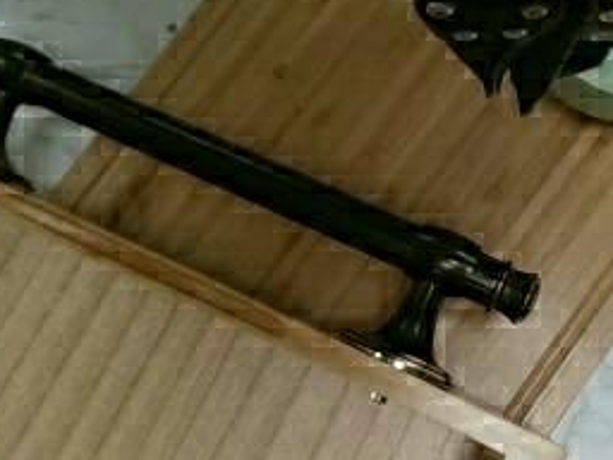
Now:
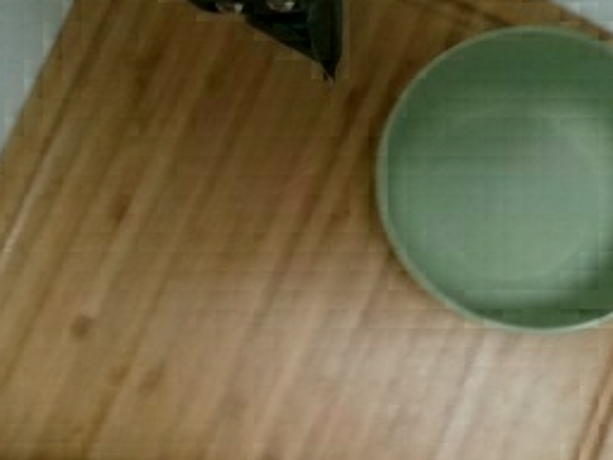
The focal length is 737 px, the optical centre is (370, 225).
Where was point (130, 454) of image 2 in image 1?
[292, 167]
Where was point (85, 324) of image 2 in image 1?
[282, 70]
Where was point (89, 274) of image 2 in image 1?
[292, 37]
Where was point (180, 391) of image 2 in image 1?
[338, 132]
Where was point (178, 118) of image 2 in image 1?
out of view
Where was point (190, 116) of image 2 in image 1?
out of view
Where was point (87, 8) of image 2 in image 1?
out of view
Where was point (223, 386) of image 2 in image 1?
[370, 135]
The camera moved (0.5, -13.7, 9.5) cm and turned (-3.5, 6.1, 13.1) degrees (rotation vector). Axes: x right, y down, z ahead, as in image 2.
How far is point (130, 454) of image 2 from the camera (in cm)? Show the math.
Same point in image 1: (292, 167)
Lens distortion: small
Corrected for the turn = (292, 167) rotated by (3.5, -6.1, -13.1) degrees = (195, 149)
Shift in y = 149 - 454 = -305 px
Pixels from centre = 149 - 225 = -76 px
Depth = (focal length * move down - pixels from centre * move ahead) / shift = (737 * (-13.7) - (-76) * 9.5) / (-305) = (-10096.9 - (-722)) / (-305) = -9374.9 / (-305) = 30.7 cm
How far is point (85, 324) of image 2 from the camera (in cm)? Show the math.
Same point in image 1: (282, 70)
Lens distortion: small
Corrected for the turn = (282, 70) rotated by (3.5, -6.1, -13.1) degrees = (160, 53)
Shift in y = 53 - 324 = -271 px
Pixels from centre = 53 - 225 = -172 px
Depth = (focal length * move down - pixels from centre * move ahead) / shift = (737 * (-13.7) - (-172) * 9.5) / (-271) = (-10096.9 - (-1634)) / (-271) = -8462.9 / (-271) = 31.2 cm
